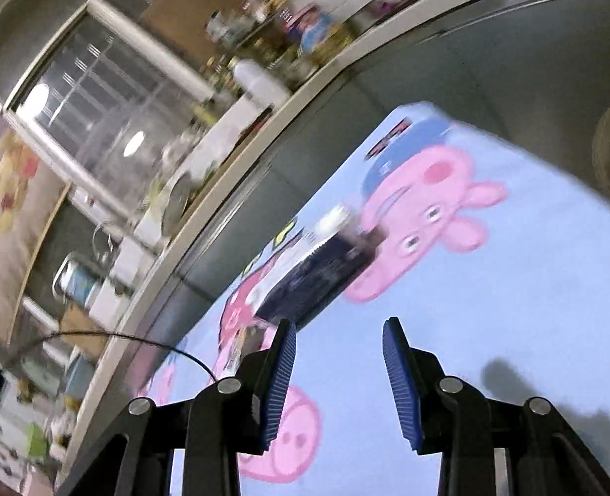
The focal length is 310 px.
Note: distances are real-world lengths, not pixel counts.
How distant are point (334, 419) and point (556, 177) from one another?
23.3cm

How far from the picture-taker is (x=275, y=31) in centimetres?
104.2

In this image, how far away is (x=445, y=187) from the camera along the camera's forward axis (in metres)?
0.244

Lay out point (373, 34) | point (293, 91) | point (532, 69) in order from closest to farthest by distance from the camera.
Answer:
point (532, 69)
point (373, 34)
point (293, 91)

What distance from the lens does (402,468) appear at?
13.6cm

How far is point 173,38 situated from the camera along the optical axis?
1130 mm

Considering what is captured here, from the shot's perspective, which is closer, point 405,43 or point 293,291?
point 293,291

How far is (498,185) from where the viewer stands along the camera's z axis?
194 millimetres

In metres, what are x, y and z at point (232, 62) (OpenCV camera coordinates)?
(-0.281, -0.675, 0.948)

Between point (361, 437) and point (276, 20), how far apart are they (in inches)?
48.82

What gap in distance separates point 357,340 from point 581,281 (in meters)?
0.167

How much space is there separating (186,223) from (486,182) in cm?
74.0

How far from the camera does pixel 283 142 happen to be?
0.797 metres

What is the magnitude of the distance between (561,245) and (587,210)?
2.9 centimetres

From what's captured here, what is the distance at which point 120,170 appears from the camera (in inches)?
51.07

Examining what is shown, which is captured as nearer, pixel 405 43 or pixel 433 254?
pixel 433 254

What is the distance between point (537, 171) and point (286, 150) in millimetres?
709

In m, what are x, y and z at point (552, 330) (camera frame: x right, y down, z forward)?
(0.127, 0.043, 0.114)

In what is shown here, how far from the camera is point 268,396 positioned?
0.260ft

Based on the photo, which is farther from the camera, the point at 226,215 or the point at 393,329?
the point at 226,215

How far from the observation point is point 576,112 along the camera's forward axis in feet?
1.122

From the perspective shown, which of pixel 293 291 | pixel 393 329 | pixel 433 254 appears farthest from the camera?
pixel 293 291

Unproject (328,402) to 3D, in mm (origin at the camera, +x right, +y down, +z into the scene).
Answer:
(16, 118, 211)
